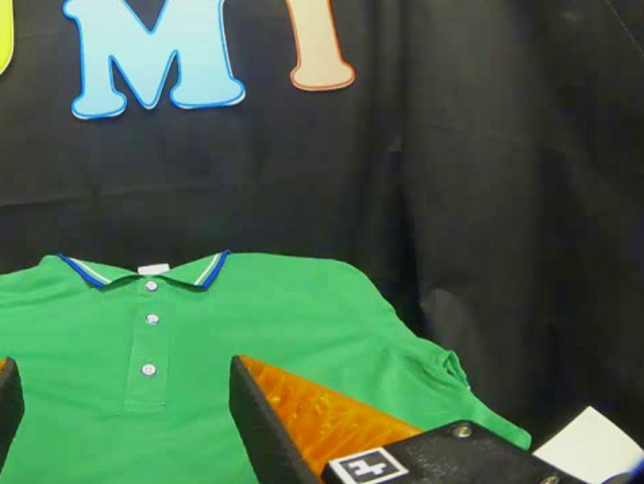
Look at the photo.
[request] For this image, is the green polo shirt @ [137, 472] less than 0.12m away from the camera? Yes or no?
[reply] no
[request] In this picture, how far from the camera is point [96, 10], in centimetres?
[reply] Close to 67.4cm.
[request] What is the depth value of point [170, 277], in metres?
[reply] About 0.350m from the camera.
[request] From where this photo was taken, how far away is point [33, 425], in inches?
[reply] It's about 7.5in away.
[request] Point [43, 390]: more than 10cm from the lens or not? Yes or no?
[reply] yes
